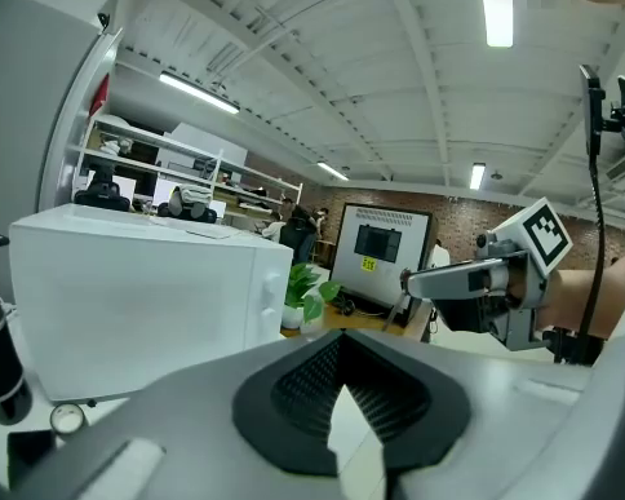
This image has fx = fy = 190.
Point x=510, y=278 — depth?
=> 144 millimeters
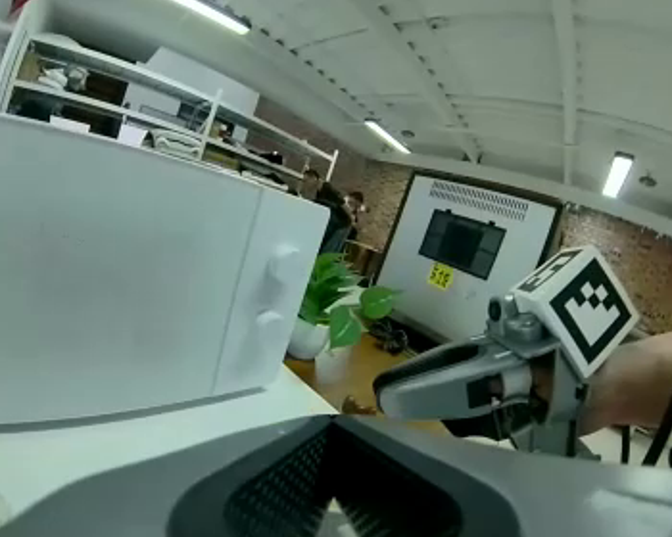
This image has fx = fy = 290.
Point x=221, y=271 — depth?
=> 257 millimeters
